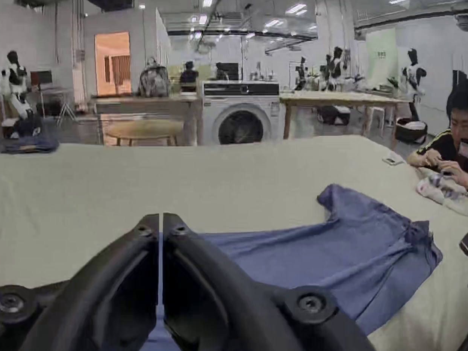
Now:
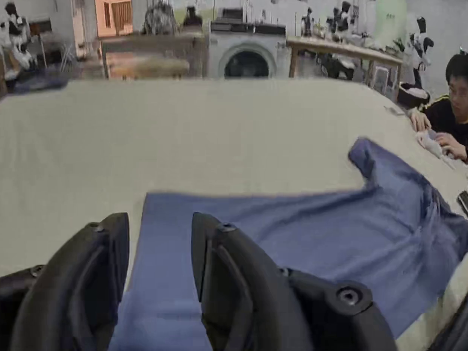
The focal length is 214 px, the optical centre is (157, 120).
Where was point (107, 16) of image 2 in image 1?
[107, 70]
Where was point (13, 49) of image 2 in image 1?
[12, 98]
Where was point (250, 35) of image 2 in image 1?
[244, 95]
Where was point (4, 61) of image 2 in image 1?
[3, 108]
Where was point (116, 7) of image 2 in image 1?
[116, 61]
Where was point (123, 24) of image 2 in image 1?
[122, 79]
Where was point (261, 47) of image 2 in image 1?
[255, 107]
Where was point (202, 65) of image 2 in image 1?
[196, 125]
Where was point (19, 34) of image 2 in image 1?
[19, 83]
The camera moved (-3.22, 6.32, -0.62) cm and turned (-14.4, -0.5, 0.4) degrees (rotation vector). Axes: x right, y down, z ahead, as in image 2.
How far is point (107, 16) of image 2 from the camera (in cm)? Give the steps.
In image 1: (107, 70)
Lens distortion: too large to triangulate
Estimated depth ≈ 593.6 cm
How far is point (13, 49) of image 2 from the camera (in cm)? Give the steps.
In image 1: (12, 98)
Lens distortion: too large to triangulate
Estimated depth ≈ 296.7 cm
